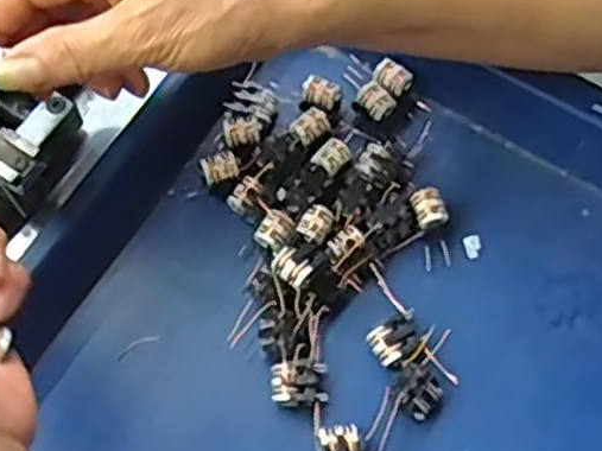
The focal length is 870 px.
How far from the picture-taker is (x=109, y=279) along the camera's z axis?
0.422 metres

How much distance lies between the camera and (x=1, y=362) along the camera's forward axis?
0.300 metres

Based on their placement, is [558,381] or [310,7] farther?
[558,381]

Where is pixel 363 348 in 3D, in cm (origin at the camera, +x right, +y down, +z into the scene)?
(2.8, 5.5, 39.7)

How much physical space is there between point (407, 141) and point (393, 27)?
0.096m

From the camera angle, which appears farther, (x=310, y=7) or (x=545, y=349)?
(x=545, y=349)

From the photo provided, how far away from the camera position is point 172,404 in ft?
1.303

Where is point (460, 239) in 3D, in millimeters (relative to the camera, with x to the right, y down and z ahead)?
(76, 6, 424)

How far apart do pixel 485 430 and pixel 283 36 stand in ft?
0.633

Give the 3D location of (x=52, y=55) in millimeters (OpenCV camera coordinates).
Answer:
(-93, -64, 322)

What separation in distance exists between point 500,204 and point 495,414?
0.103 metres

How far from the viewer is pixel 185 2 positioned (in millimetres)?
316

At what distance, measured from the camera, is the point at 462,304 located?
409mm

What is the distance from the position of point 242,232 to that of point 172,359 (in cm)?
6.9

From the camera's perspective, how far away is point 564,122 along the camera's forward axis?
16.43 inches

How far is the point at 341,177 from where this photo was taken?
41.4 centimetres

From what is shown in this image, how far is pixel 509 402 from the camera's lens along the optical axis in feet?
1.288

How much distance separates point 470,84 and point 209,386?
7.57 inches

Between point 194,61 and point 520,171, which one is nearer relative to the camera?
point 194,61

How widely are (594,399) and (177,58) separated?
23.6 centimetres

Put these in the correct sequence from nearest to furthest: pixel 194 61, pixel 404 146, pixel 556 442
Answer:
pixel 194 61 → pixel 556 442 → pixel 404 146

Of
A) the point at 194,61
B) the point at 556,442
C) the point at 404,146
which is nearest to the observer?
the point at 194,61

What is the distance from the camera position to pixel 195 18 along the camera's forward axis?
31.7 centimetres
